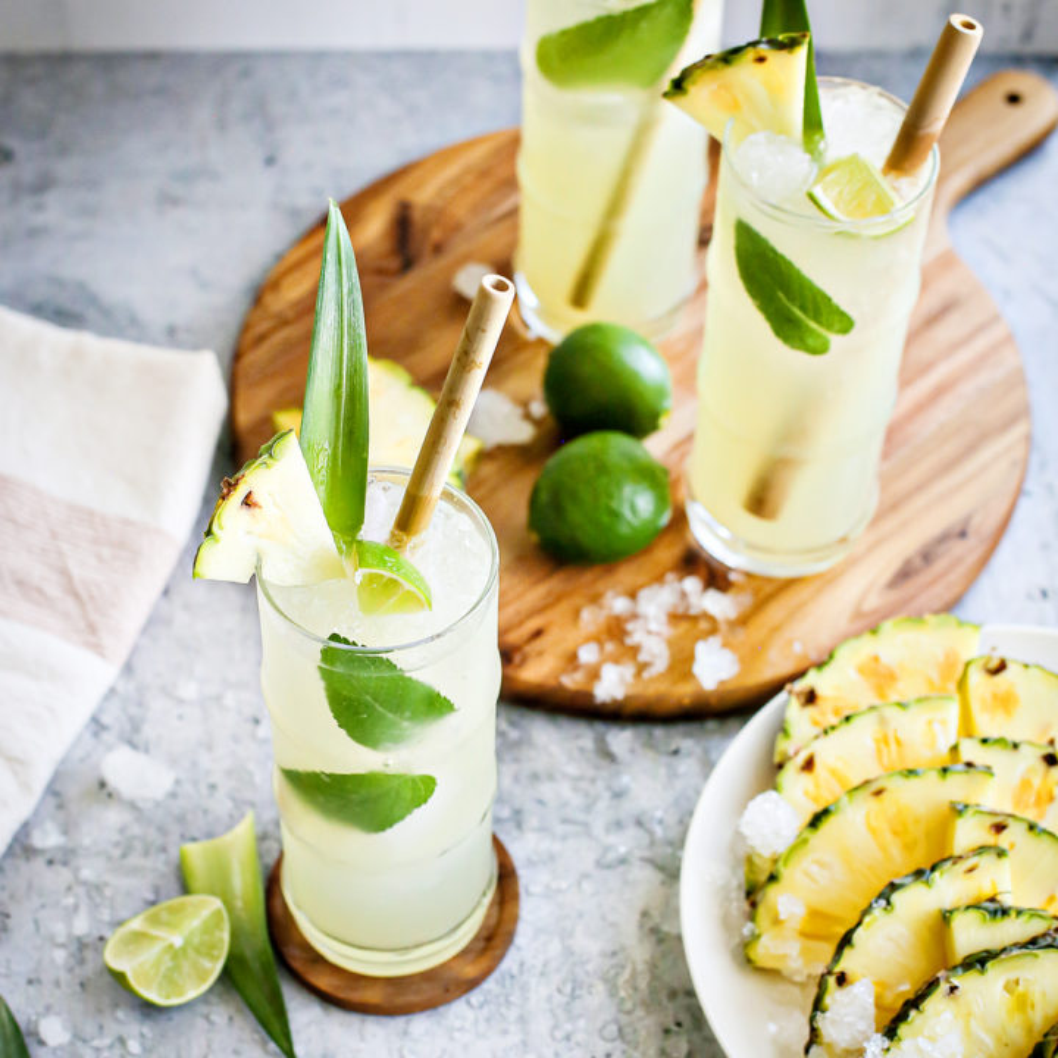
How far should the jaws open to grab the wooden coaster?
7.5 cm

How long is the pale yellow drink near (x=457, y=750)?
15.5 cm

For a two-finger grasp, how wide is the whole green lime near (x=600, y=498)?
4.7 cm

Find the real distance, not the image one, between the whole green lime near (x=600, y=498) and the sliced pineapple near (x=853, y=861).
18.2 cm

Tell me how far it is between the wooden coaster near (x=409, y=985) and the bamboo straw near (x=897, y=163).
32.0 cm

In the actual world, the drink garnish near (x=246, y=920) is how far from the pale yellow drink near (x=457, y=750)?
11.6 cm

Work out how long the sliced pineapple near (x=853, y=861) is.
9.2 cm

